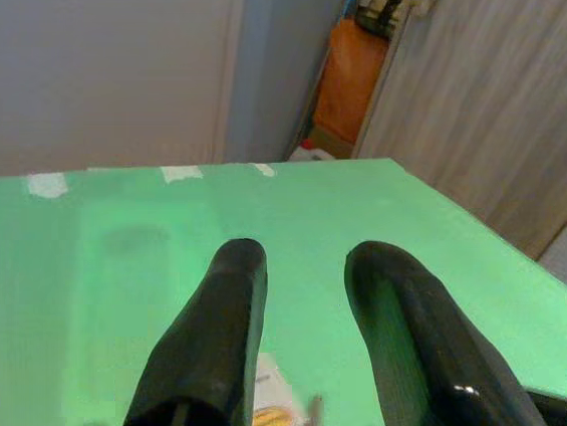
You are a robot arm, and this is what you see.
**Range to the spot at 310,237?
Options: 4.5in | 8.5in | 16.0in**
16.0in

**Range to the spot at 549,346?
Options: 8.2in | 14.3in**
14.3in

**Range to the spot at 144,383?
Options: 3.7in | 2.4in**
2.4in

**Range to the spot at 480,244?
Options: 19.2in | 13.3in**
19.2in

